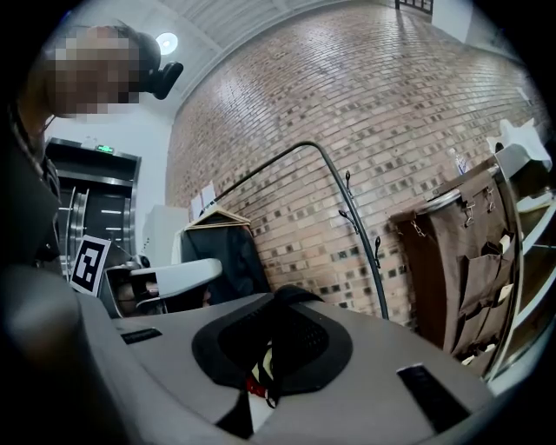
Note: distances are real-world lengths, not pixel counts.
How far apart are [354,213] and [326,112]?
2.577 ft

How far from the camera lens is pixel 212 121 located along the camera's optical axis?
1.389m

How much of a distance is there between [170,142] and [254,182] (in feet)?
9.888

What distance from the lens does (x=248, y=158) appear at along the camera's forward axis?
103.0 cm

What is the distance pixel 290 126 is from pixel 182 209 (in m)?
1.460

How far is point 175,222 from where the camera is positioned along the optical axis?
4.140ft

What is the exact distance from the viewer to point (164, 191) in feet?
6.600

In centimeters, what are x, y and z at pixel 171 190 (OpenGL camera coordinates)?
(-179.4, 53.7, -182.8)

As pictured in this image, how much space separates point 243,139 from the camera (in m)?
1.071

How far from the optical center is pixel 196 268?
12.9 cm

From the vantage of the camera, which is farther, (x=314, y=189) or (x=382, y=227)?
(x=314, y=189)

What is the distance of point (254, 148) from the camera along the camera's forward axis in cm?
100.1

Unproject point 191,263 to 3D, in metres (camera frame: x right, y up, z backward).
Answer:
(-0.097, -0.046, -0.128)

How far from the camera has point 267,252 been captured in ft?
2.972

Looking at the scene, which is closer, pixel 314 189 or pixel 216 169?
pixel 314 189

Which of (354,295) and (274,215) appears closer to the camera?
(354,295)

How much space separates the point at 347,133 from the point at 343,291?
0.956m
